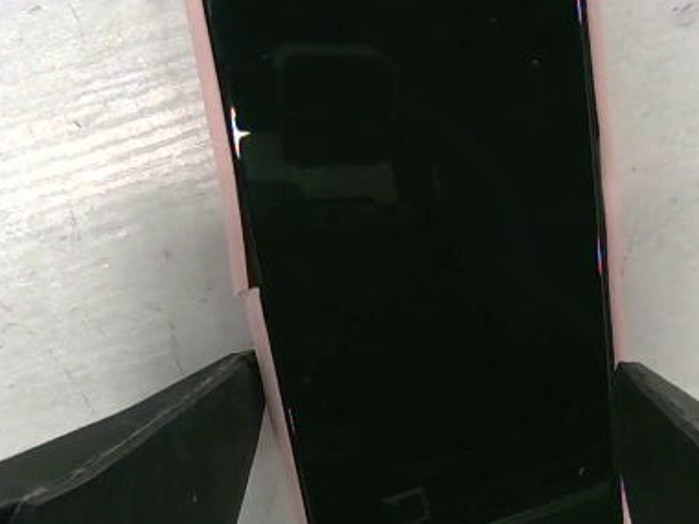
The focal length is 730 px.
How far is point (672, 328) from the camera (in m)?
0.170
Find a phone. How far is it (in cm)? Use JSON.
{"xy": [416, 210], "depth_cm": 14.4}
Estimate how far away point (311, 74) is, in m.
0.134
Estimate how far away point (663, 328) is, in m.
0.169
